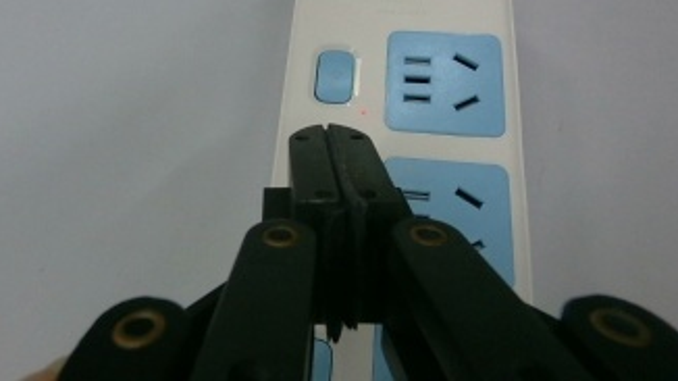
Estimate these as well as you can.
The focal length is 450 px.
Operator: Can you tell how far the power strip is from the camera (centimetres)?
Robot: 14.1 centimeters
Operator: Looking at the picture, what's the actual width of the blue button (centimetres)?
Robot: 1.1 centimeters
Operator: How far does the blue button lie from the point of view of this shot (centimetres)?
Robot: 14.2 centimeters
